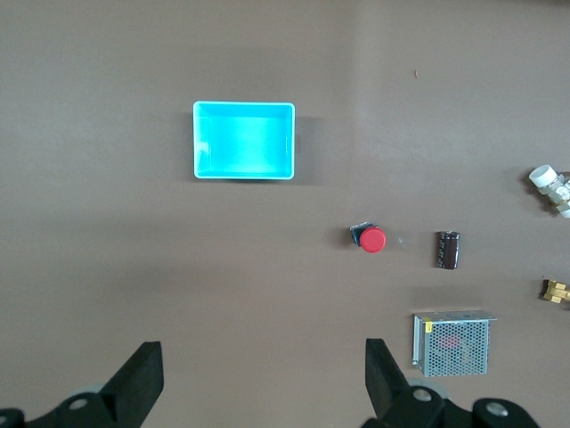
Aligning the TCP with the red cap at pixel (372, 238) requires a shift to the right.
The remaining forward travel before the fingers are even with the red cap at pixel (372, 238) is 34.7 cm.
